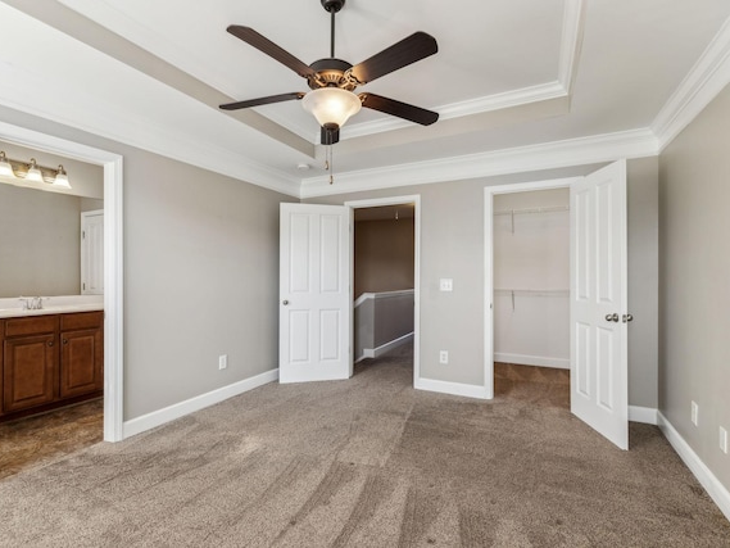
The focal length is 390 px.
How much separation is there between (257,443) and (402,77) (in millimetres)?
2700

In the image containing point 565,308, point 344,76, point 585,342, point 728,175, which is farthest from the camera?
point 565,308

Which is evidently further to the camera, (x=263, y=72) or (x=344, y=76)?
(x=263, y=72)

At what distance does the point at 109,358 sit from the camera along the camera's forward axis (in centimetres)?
262

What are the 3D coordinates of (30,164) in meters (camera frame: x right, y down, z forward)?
(-3.14, -1.02, 3.48)

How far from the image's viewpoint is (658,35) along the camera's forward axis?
1.93m

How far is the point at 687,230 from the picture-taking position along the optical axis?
2.55 m

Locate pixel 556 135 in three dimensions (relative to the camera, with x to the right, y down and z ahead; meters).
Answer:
(1.55, -1.13, 3.19)

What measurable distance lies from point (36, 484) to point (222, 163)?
2.64m

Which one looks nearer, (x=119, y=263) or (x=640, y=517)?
(x=640, y=517)

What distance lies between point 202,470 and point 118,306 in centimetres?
126

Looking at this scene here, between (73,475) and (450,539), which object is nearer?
(450,539)

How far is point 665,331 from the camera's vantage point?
9.81 feet

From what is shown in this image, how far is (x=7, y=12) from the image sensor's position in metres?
1.61

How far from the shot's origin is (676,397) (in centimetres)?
273

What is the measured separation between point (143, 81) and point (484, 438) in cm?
323

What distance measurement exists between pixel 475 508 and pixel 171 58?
303 centimetres

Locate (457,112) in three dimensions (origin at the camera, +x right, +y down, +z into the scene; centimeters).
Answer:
(72, -127, 306)

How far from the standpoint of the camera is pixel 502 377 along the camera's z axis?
175 inches

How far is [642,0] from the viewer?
5.58ft

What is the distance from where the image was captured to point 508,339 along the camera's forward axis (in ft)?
17.2

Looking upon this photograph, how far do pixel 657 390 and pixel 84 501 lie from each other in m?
3.97

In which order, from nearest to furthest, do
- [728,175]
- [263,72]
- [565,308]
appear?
[728,175]
[263,72]
[565,308]
